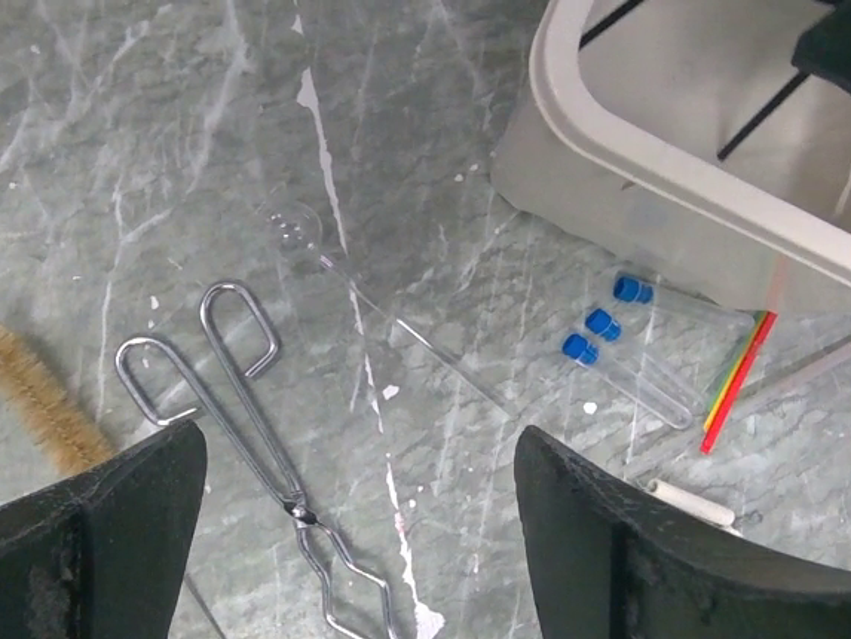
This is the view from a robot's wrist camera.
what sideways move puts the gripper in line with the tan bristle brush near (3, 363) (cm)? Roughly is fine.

Left by 17 cm.

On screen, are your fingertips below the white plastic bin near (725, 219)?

Yes.

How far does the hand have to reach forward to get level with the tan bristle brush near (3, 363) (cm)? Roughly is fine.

10 cm.

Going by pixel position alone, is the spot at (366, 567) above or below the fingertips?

Below.

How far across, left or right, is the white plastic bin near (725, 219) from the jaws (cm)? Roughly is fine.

Right by 12 cm.

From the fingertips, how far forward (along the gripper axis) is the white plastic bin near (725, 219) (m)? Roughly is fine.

0.10 m.

